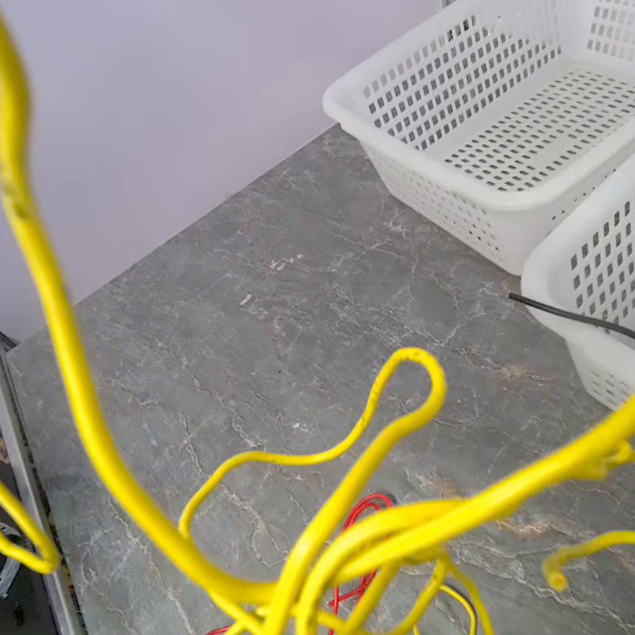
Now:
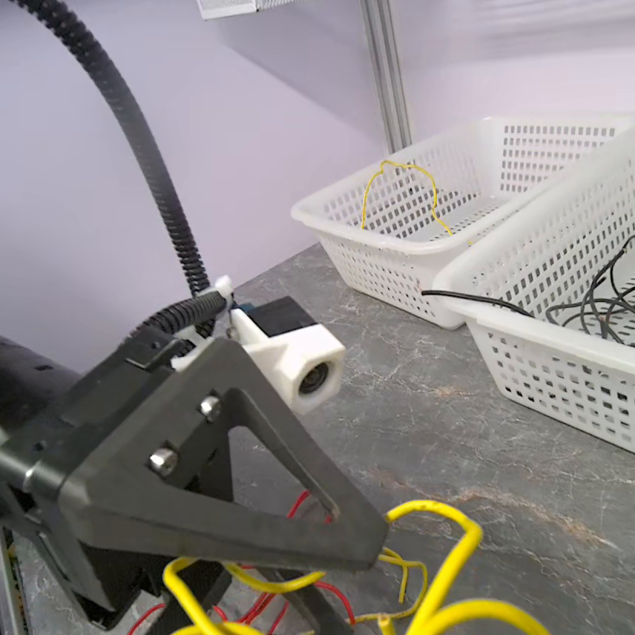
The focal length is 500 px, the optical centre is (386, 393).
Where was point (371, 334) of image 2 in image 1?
[422, 273]
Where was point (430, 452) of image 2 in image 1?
[498, 460]
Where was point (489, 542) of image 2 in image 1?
[568, 595]
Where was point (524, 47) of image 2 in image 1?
out of view
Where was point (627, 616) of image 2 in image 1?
out of view
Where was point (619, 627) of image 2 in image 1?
out of view
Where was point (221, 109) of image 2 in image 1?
out of view
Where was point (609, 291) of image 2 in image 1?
out of view
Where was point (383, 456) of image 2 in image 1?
[442, 458]
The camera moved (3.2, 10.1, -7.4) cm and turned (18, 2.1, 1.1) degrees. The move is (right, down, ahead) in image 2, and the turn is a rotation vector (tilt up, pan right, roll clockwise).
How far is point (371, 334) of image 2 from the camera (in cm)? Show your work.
Match in image 1: (422, 273)
Lens distortion: small, but non-square pixels can throw off triangulation
Depth ≈ 53.5 cm
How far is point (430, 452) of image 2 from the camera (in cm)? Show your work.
Match in image 1: (498, 460)
Lens distortion: small
Without the rotation = (498, 460) rotated by (-18, -2.1, -1.1) degrees = (492, 629)
Shift in y = 629 - 452 = 177 px
Pixels from centre = 629 - 393 = 236 px
Depth = (focal length * move down - pixels from centre * move ahead) / shift = (500 * 10.1 - 236 * (-7.4)) / 177 = (5050 - (-1746.4)) / 177 = 6796.4 / 177 = 38.4 cm
